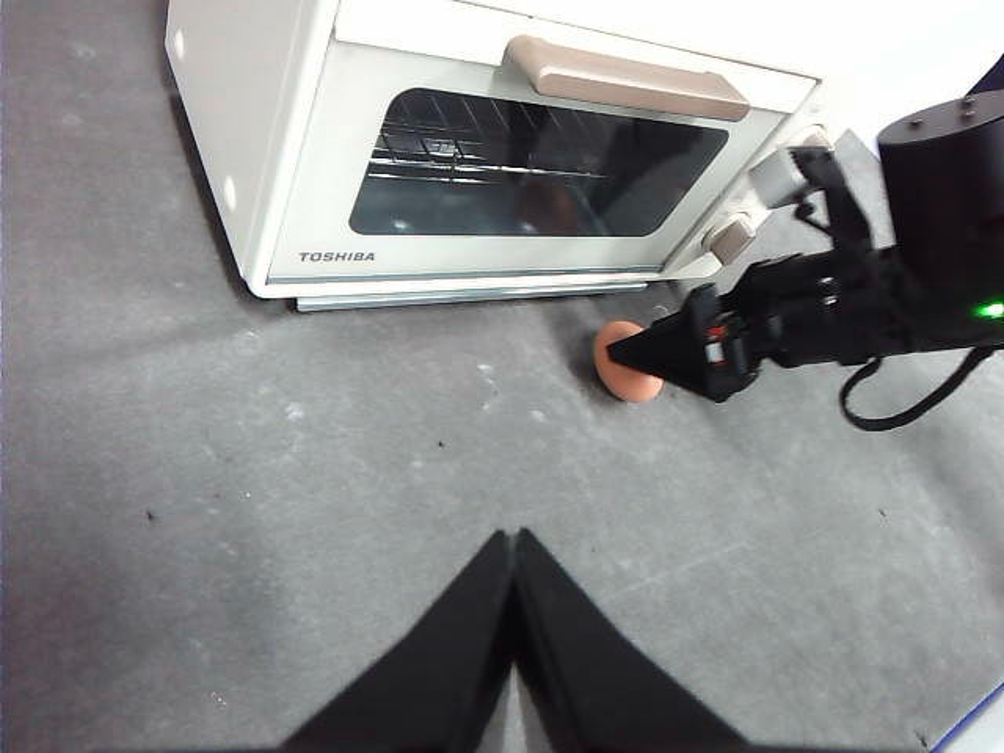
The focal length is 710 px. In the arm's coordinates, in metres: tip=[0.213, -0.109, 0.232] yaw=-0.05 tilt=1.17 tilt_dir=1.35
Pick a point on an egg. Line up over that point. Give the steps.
Egg: pixel (631, 385)
Spot straight below the gripper: below the image
Error right in the image ≈ 0.156 m
Error up in the image ≈ 0.259 m
Image right, in the arm's axes = (cos(yaw), sin(yaw)) = (cos(-0.05), sin(-0.05)) = (0.999, -0.050)
Image up, in the arm's axes = (-sin(yaw), cos(yaw)) = (0.050, 0.999)
Move = error right × image right + error up × image up = 0.156 × (0.999, -0.050) + 0.259 × (0.050, 0.999) = (0.169, 0.251) m
Goal = tip + move = (0.213, -0.109) + (0.169, 0.251) = (0.382, 0.142) m
Length of the move = √(0.169² + 0.251²) = 0.303 m
Lined up to begin with (within 0.02 m)? 0.303 ≥ 0.02, so no
